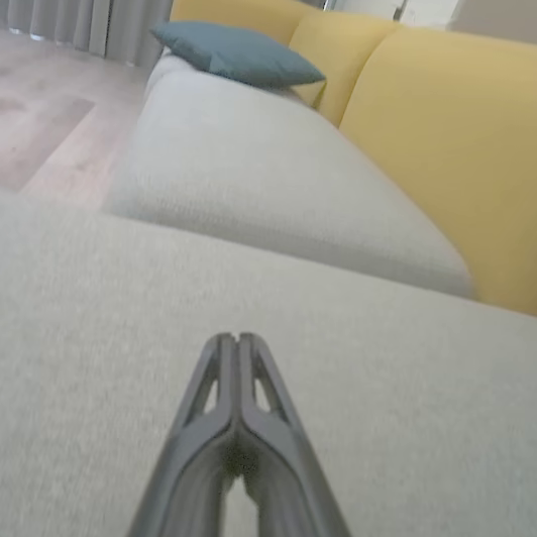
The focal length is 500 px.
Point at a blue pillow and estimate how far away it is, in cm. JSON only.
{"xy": [227, 50], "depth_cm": 160.4}
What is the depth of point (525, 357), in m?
0.435
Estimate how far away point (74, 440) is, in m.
0.232
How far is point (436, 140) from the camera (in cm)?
103.2
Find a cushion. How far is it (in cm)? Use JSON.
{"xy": [240, 172], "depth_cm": 73.2}
